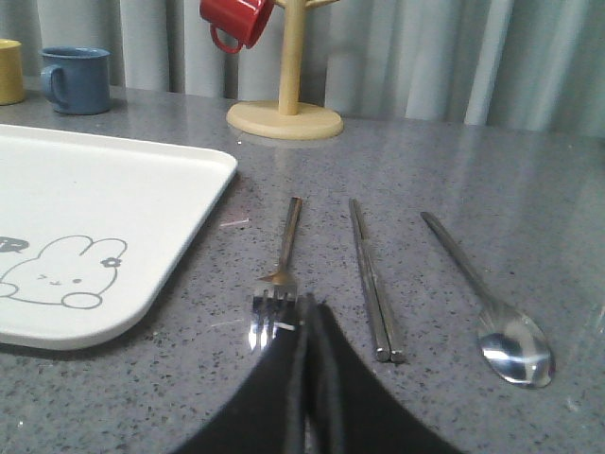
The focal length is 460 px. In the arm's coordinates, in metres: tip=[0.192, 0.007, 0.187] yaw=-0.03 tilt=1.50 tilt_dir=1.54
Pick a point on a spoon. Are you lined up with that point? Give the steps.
Spoon: at (492, 303)
Going straight down, the gripper lands: below the picture
Offset right in the picture: about 0.112 m
Offset up in the picture: about 0.138 m
Picture right, in the arm's axes = (cos(yaw), sin(yaw)) = (cos(-0.03), sin(-0.03)) = (1.000, -0.030)
Picture up, in the arm's axes = (-sin(yaw), cos(yaw)) = (0.030, 1.000)
Move = offset right * picture right + offset up * picture up = 0.112 * (1.000, -0.030) + 0.138 * (0.030, 1.000) = (0.116, 0.135) m
Goal = tip + move = (0.192, 0.007) + (0.116, 0.135) = (0.308, 0.142) m
Distance to move = sqrt(0.116^2 + 0.135^2) = 0.178 m
Lined up (within 0.02 m)? 0.178 >= 0.02, so no
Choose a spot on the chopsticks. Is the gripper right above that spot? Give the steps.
Chopsticks: at (373, 285)
Going straight down, the gripper lands: below the picture
Offset right in the picture: about 0.043 m
Offset up in the picture: about 0.146 m
Picture right, in the arm's axes = (cos(yaw), sin(yaw)) = (cos(-0.03), sin(-0.03)) = (1.000, -0.030)
Picture up, in the arm's axes = (-sin(yaw), cos(yaw)) = (0.030, 1.000)
Move = offset right * picture right + offset up * picture up = 0.043 * (1.000, -0.030) + 0.146 * (0.030, 1.000) = (0.047, 0.145) m
Goal = tip + move = (0.192, 0.007) + (0.047, 0.145) = (0.239, 0.152) m
Distance to move = sqrt(0.047^2 + 0.145^2) = 0.152 m
Lined up (within 0.02 m)? 0.152 >= 0.02, so no
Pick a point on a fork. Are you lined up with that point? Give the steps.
Fork: at (279, 274)
Going straight down, the gripper lands: below the picture
Offset right in the picture: about -0.014 m
Offset up in the picture: about 0.147 m
Picture right, in the arm's axes = (cos(yaw), sin(yaw)) = (cos(-0.03), sin(-0.03)) = (1.000, -0.030)
Picture up, in the arm's axes = (-sin(yaw), cos(yaw)) = (0.030, 1.000)
Move = offset right * picture right + offset up * picture up = -0.014 * (1.000, -0.030) + 0.147 * (0.030, 1.000) = (-0.010, 0.147) m
Goal = tip + move = (0.192, 0.007) + (-0.010, 0.147) = (0.182, 0.154) m
Distance to move = sqrt((-0.010)^2 + 0.147^2) = 0.147 m
Lined up (within 0.02 m)? 0.147 >= 0.02, so no
